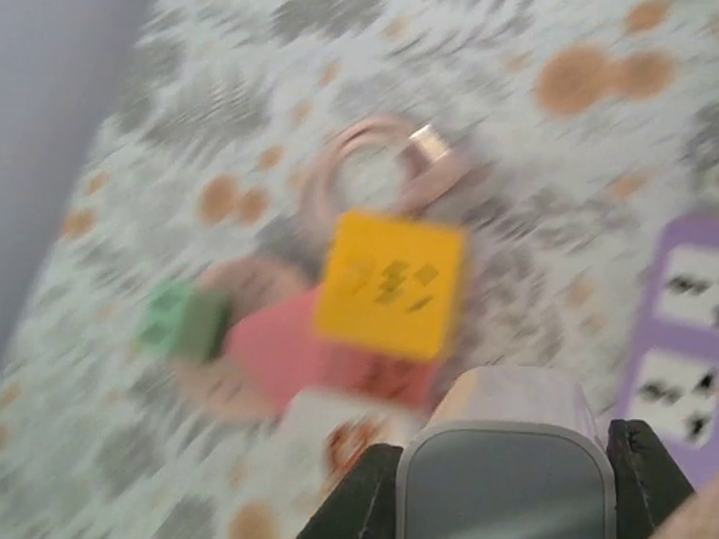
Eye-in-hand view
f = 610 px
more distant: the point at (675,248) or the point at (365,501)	The point at (675,248).
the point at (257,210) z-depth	47.7 cm.
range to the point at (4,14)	61.6 cm.
